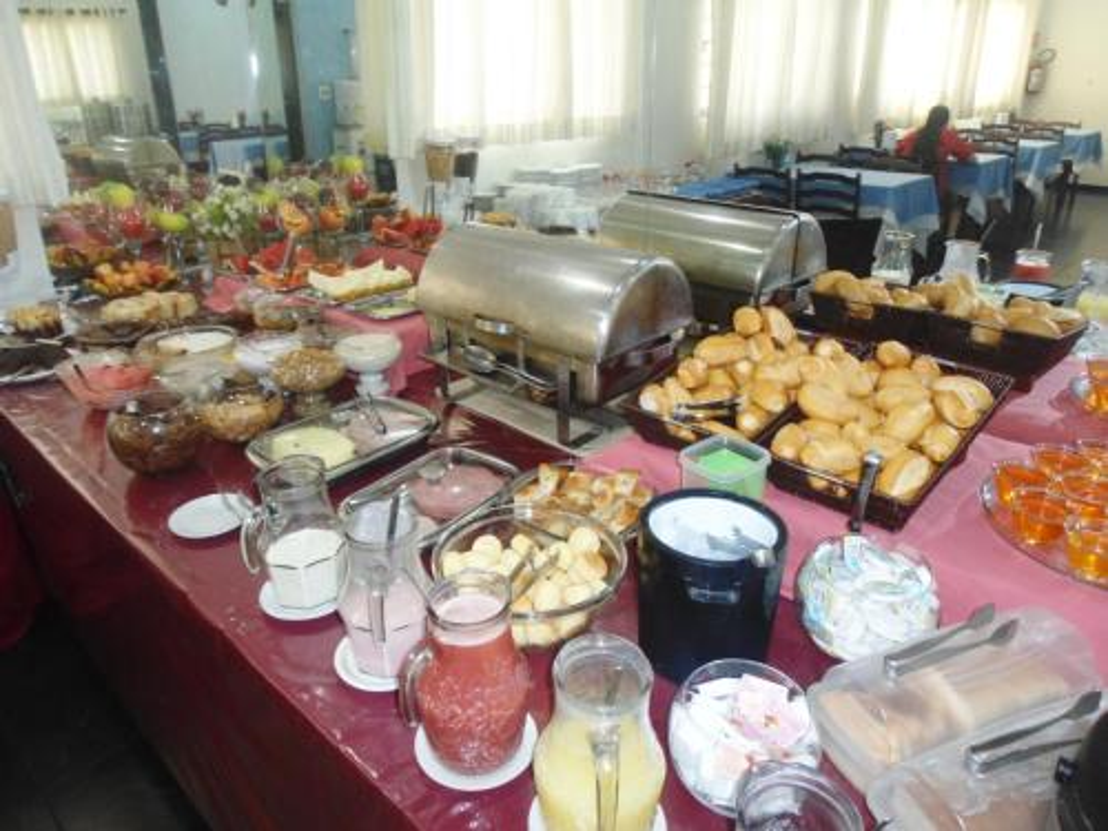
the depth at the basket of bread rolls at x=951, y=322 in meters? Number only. 1.67
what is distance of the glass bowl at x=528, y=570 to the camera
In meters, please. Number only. 1.22
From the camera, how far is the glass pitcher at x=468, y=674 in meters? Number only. 1.02
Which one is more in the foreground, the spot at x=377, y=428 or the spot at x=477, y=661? spot at x=477, y=661
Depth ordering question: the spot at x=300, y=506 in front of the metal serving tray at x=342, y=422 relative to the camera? Yes
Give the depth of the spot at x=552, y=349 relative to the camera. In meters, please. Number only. 1.61
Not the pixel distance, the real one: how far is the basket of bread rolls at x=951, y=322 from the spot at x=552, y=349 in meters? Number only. 0.69
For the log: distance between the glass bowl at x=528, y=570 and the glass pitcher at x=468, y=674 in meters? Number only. 0.22
